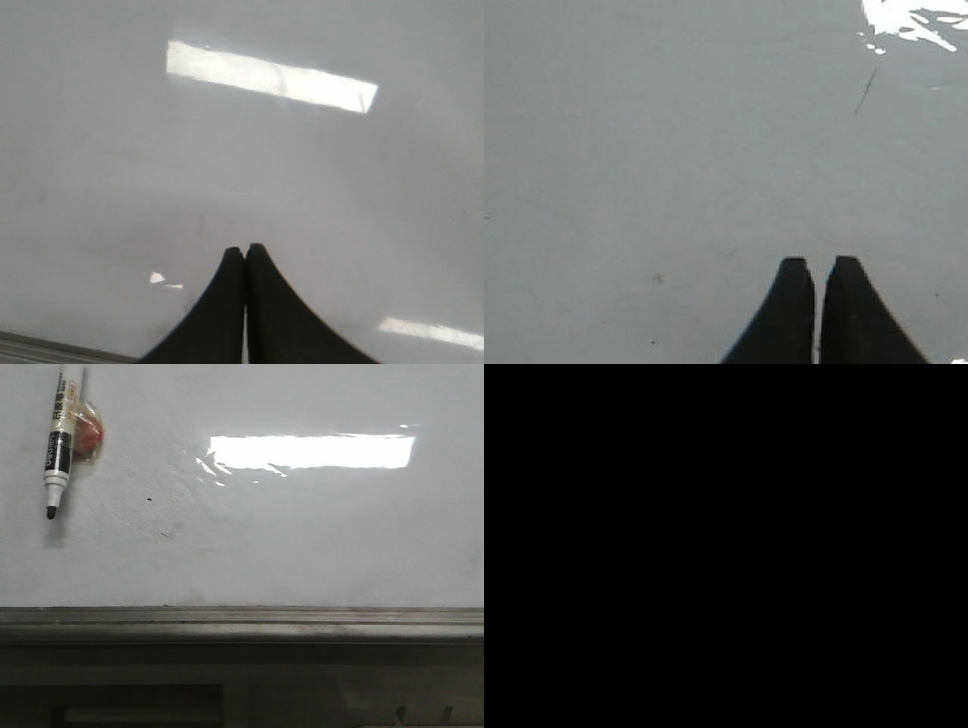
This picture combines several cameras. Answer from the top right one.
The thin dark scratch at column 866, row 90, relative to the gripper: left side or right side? Right
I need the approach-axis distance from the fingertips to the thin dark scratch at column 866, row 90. 9.2 cm
